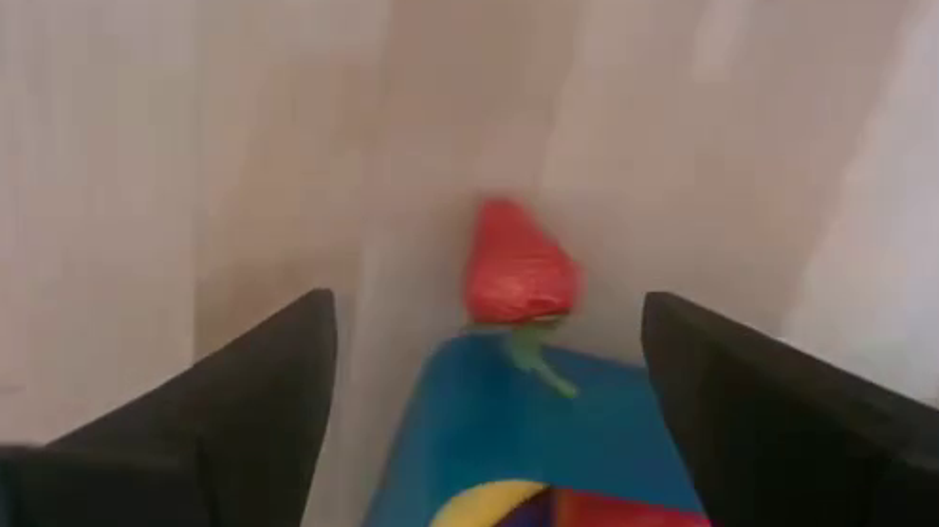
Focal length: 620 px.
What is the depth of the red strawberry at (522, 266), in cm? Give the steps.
Real size ≈ 3.2 cm
Edge pixels: (522, 209), (522, 321)
Size in the image = 321 - 209 = 112 px
Depth = focal length · real size / size in the image = 620 · 3.2 / 112 = 17.7 cm
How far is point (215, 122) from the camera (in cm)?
16.7
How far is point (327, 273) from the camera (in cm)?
18.7
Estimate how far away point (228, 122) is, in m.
0.17
